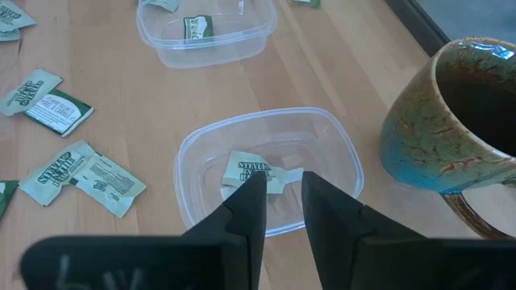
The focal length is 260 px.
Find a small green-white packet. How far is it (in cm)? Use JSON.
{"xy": [60, 112], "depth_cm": 26.4}
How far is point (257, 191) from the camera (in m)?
0.083
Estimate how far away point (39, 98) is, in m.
0.268
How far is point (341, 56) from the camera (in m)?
0.331
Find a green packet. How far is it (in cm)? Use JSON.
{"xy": [197, 24], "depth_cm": 32.7}
